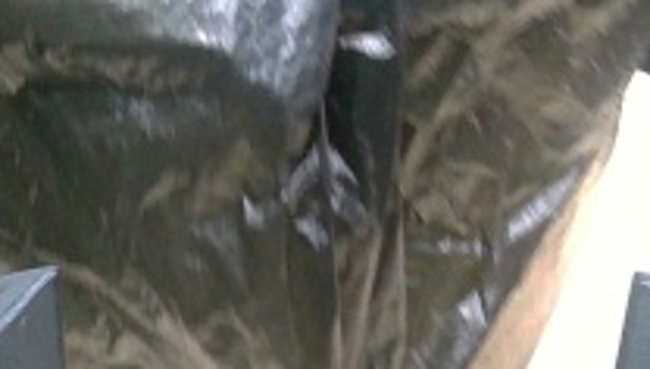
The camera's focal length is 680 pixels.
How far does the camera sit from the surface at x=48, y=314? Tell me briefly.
The camera sees the surface at x=48, y=314 at a depth of 86 mm.
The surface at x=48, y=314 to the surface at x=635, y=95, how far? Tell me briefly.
The straight-line distance between the surface at x=48, y=314 and the surface at x=635, y=95 is 534 mm.
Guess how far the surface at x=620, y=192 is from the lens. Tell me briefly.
The range from the camera to the surface at x=620, y=192 is 423 mm.
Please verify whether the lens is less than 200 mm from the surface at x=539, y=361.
no
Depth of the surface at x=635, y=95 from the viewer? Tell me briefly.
From the viewpoint of this photo, the surface at x=635, y=95 is 540 mm away.
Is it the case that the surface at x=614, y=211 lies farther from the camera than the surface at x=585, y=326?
yes
